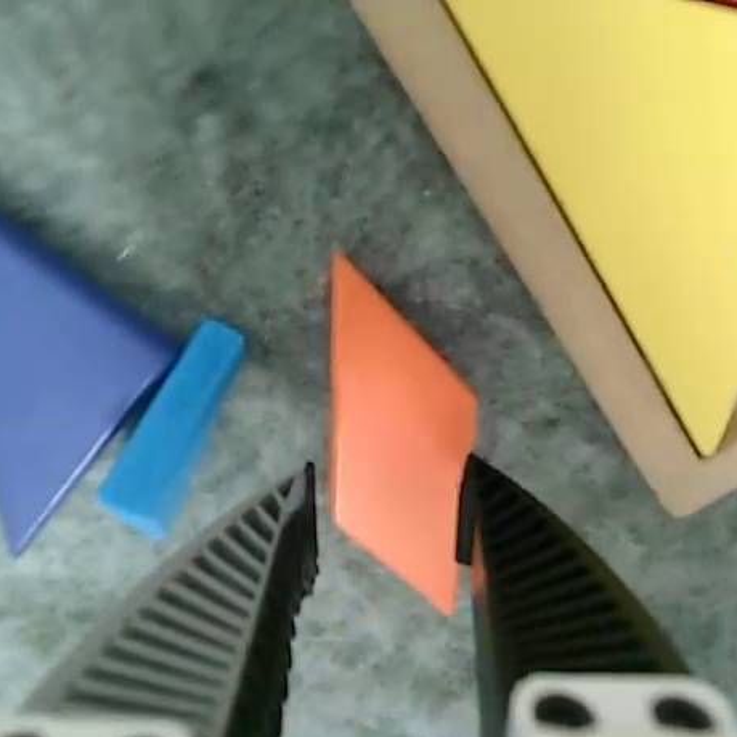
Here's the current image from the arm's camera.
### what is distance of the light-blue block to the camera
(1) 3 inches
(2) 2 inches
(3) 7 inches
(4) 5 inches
4

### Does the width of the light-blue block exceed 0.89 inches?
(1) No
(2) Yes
1

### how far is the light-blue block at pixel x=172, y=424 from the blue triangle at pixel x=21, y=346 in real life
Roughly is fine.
1 inch

